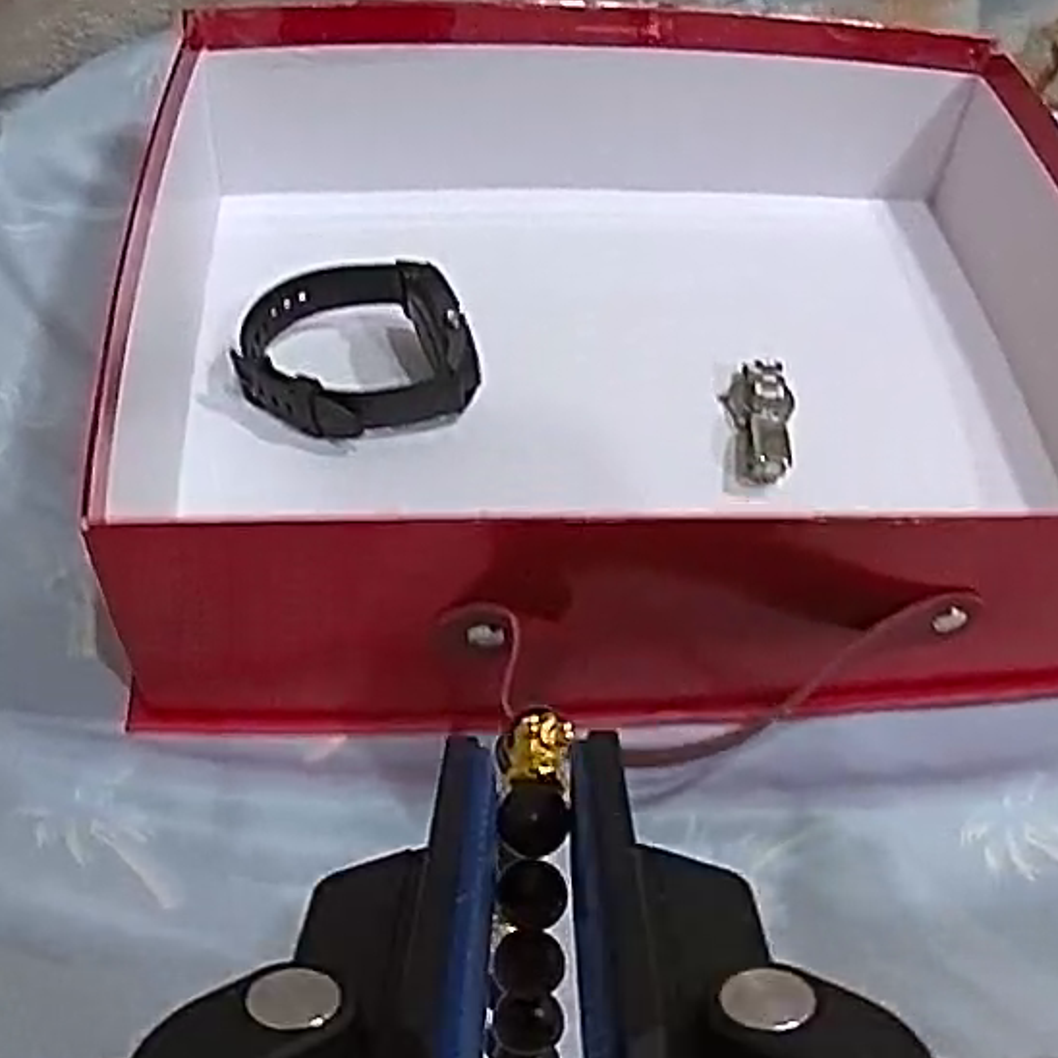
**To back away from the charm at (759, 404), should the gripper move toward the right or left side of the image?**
left

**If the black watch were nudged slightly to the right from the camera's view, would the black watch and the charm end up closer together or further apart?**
closer together

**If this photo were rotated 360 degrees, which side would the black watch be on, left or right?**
left

